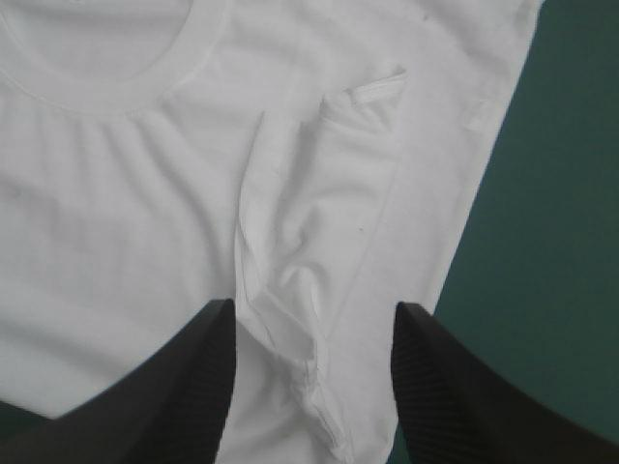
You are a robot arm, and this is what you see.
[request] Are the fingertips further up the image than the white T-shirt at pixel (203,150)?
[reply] nope
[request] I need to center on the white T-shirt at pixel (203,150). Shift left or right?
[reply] left
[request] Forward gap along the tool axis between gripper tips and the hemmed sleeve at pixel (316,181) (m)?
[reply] 0.179m
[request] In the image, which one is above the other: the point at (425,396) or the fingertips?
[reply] the fingertips
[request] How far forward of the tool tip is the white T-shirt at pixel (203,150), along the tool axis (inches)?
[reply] 6.9in
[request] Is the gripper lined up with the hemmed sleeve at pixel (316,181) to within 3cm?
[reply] yep
